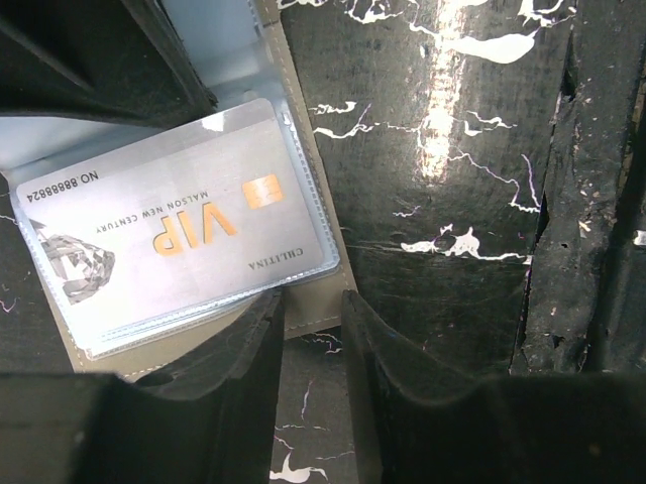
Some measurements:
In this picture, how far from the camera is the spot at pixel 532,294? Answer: 15.5 cm
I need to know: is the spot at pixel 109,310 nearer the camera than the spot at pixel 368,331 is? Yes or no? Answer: no
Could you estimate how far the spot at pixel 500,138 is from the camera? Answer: 14.3 cm
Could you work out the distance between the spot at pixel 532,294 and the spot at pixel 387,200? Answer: 6.3 cm
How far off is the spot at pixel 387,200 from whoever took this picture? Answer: 14.7 cm
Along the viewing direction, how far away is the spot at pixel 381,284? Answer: 15.3 cm
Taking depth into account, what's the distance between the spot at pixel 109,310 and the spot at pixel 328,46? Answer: 11.3 cm
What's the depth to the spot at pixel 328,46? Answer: 13.9 cm
